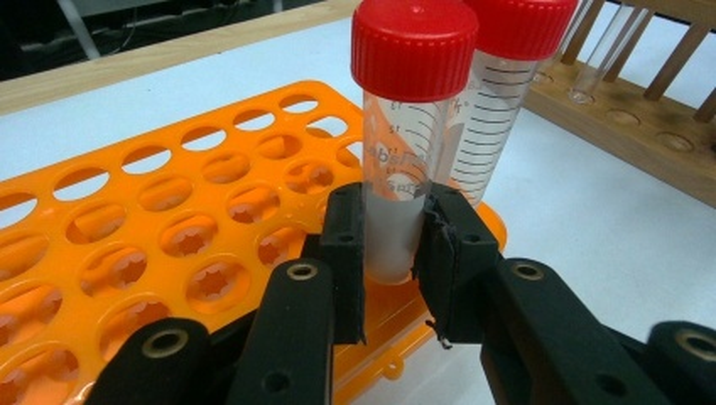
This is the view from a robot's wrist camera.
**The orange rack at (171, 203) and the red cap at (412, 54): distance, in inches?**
In the real scene, the orange rack at (171, 203) and the red cap at (412, 54) are separated by 4.3 in, point to point.

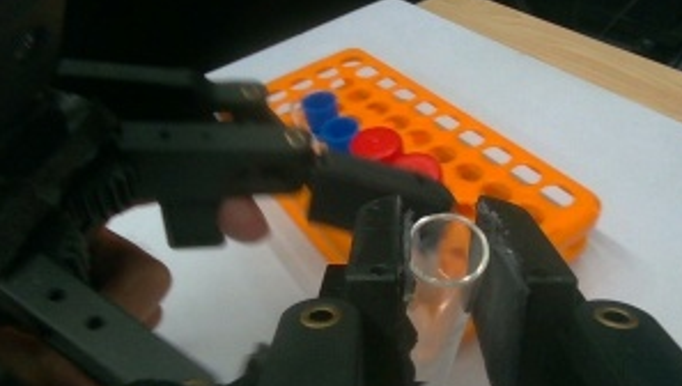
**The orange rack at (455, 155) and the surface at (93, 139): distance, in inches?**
In the real scene, the orange rack at (455, 155) and the surface at (93, 139) are separated by 8.1 in, point to point.

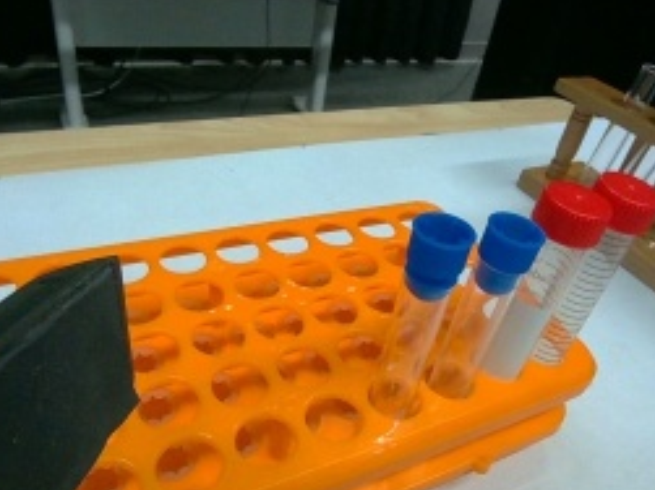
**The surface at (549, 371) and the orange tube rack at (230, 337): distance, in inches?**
In the real scene, the surface at (549, 371) and the orange tube rack at (230, 337) are separated by 4.6 in, point to point.

